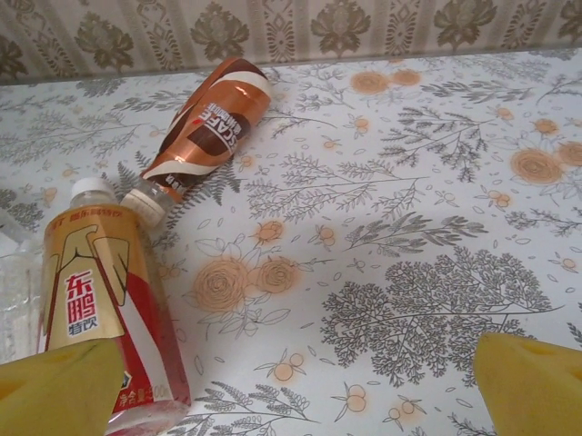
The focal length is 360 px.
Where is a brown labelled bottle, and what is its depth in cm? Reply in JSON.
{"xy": [210, 127], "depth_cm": 28.6}
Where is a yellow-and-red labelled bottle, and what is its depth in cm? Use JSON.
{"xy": [101, 310], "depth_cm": 18.7}
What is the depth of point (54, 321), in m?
0.185
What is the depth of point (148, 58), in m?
0.441
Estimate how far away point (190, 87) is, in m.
0.399
